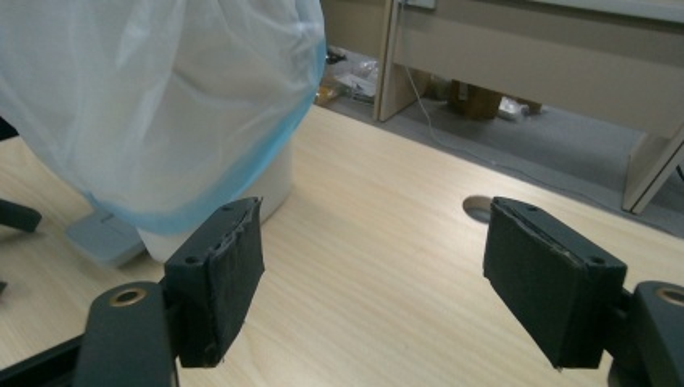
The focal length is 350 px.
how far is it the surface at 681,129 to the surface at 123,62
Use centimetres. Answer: About 162.8 cm.
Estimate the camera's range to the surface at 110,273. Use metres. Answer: About 0.304 m.
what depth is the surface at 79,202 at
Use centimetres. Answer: About 37.1 cm.
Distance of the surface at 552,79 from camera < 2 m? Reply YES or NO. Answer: YES.
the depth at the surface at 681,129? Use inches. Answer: About 46.8 in.
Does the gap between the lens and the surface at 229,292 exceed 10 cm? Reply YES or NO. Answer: NO.
